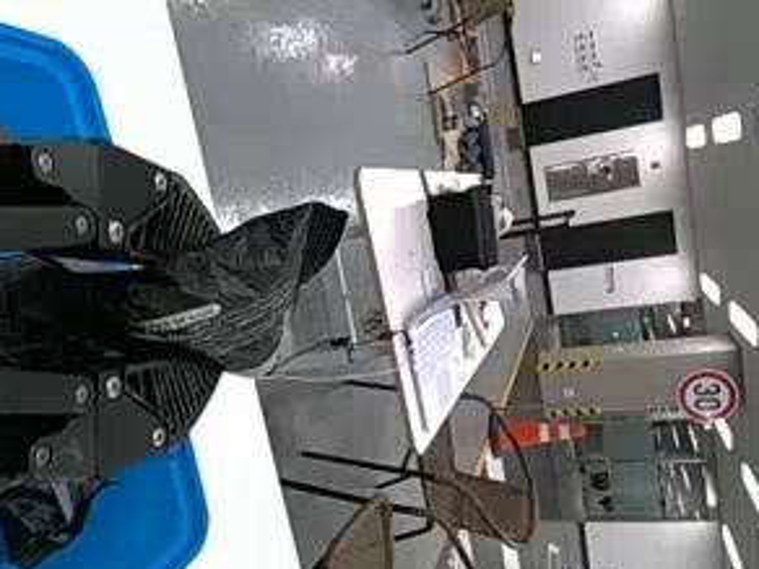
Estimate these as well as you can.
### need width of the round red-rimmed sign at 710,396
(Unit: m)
~0.48 m.

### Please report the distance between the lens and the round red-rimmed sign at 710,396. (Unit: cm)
~453 cm.

